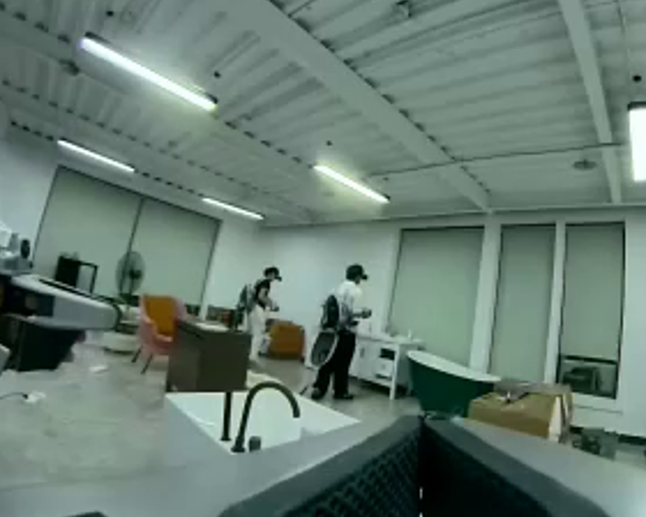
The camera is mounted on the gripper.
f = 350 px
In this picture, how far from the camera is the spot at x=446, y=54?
2.08 m

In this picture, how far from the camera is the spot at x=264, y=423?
1.55 m

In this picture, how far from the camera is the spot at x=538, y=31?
1.59 m

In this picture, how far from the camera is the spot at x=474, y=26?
1.76 m

